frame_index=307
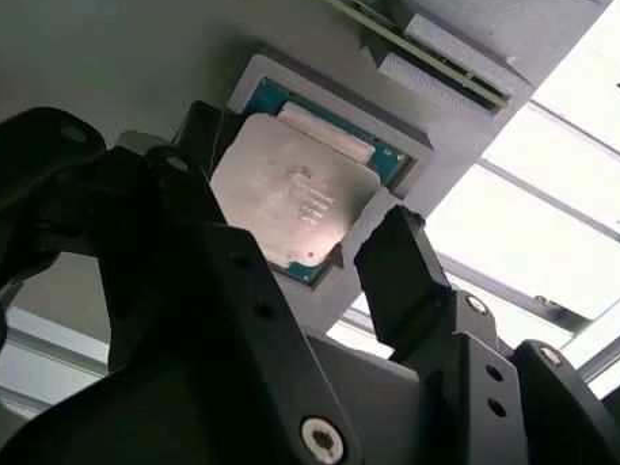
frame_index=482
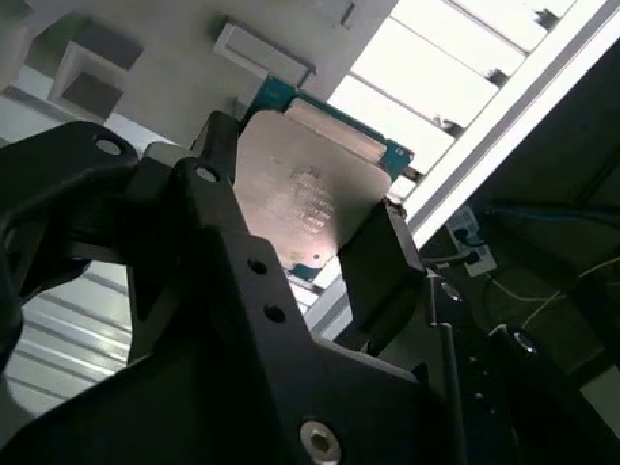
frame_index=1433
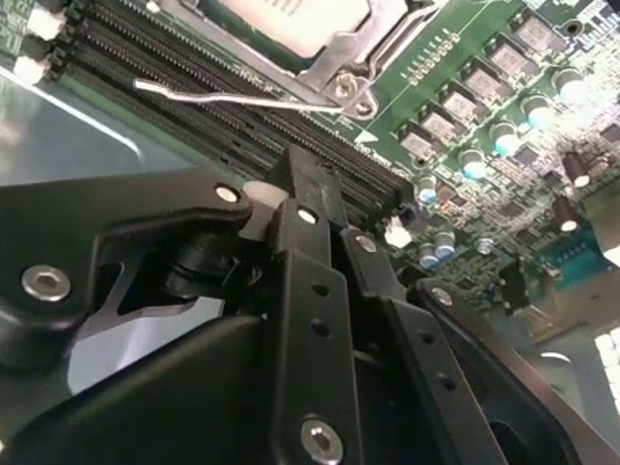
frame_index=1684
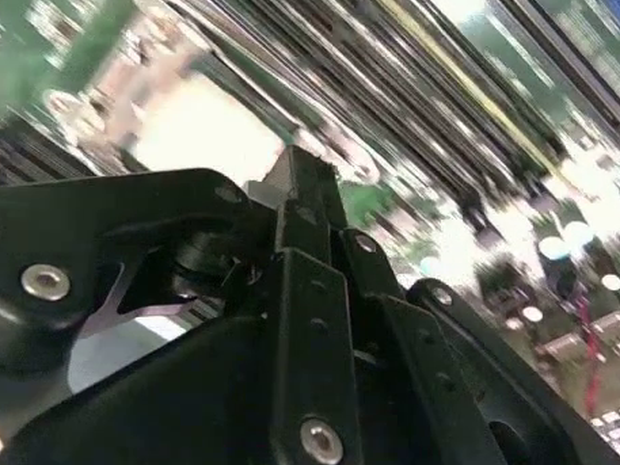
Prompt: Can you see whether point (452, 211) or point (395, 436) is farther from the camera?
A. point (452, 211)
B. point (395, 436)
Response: A. point (452, 211)

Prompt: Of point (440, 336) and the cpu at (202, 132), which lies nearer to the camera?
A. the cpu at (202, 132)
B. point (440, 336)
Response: B. point (440, 336)

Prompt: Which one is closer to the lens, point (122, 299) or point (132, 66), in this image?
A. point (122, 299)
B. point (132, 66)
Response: A. point (122, 299)

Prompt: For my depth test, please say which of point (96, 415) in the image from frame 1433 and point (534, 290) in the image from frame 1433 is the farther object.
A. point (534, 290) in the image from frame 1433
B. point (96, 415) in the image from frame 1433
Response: A. point (534, 290) in the image from frame 1433

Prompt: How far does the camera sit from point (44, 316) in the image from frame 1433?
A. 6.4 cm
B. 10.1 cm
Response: A. 6.4 cm

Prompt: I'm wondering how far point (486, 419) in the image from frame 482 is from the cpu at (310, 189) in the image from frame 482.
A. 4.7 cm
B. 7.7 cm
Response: B. 7.7 cm

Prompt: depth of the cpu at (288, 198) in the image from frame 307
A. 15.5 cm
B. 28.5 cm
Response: A. 15.5 cm

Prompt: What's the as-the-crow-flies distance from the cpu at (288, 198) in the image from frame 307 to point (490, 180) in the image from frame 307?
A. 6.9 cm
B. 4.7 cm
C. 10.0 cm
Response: A. 6.9 cm

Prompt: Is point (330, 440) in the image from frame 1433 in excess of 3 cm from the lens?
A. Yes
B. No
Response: A. Yes

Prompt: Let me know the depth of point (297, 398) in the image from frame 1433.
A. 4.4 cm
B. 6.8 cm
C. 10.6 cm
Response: B. 6.8 cm

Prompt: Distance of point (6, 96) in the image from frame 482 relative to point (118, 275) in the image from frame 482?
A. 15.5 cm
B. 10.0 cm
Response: A. 15.5 cm

